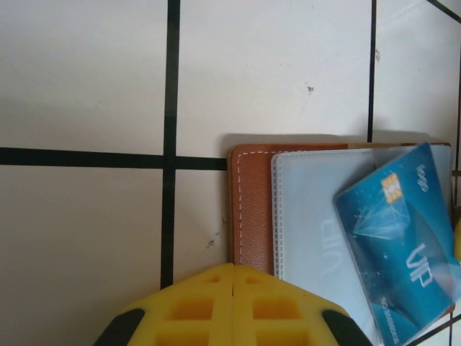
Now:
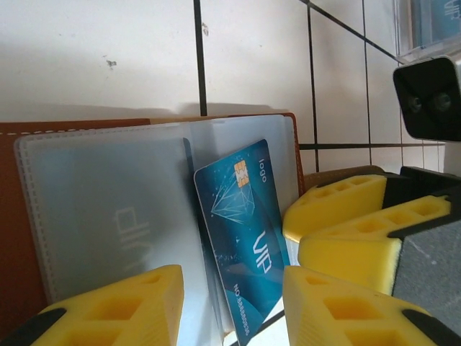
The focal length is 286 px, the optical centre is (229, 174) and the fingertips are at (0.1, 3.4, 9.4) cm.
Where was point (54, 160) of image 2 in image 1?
[292, 174]
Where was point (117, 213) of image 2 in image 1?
[323, 224]
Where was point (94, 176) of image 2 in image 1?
[312, 190]
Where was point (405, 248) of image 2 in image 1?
out of view
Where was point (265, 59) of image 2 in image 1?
[421, 82]
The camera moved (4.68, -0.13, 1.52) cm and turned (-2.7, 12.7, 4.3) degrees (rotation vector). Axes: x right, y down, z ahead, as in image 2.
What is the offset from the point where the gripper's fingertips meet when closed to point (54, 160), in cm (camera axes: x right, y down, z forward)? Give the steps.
Match in image 1: (292, 174)
Lens distortion: small
Corrected for the turn = (292, 174) rotated by (2.7, -12.7, -4.3) degrees = (227, 158)
Disparity in x = 227 − 54 = 173 px
Pixels from centre = 227 − 229 = -2 px
Depth = (focal length × move right − pixels from centre × move ahead) / disparity = (286 × 4.68 − (-2) × 1.52) / 173 = (1338.48 − (-3.04)) / 173 = 1341.52 / 173 = 7.8 cm
Right of the camera = (x − centre x) × depth / focal length = (54 − 229) × 7.8 / 286 = -4.8 cm
Down from the camera = (y − centre y) × depth / focal length = (160 − 174) × 7.8 / 286 = -0.4 cm
From the fingertips = (right, down, depth) − fingertips = (-4.8, -0.4, 7.8) − (0.1, 3.4, 9.4) = (-4.9, -3.8, -1.6) cm
Would the fingertips close on that exact spot? no
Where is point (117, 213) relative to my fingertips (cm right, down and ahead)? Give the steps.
Match in image 1: (323, 224)
Lens distortion: small
Corrected for the turn = (323, 224) rotated by (2.7, -12.7, -4.3) degrees = (259, 204)
Disparity in x = 259 − 117 = 142 px
Pixels from centre = 259 − 229 = 30 px
Depth = (focal length × move right − pixels from centre × move ahead) / disparity = (286 × 4.68 − 30 × 1.52) / 142 = (1338.48 − 45.6) / 142 = 1292.88 / 142 = 9.1 cm
Right of the camera = (x − centre x) × depth / focal length = (117 − 229) × 9.1 / 286 = -3.6 cm
Down from the camera = (y − centre y) × depth / focal length = (213 − 174) × 9.1 / 286 = 1.2 cm
From the fingertips = (right, down, depth) − fingertips = (-3.6, 1.2, 9.1) − (0.1, 3.4, 9.4) = (-3.7, -2.2, -0.3) cm
Would the fingertips close on that exact spot? no
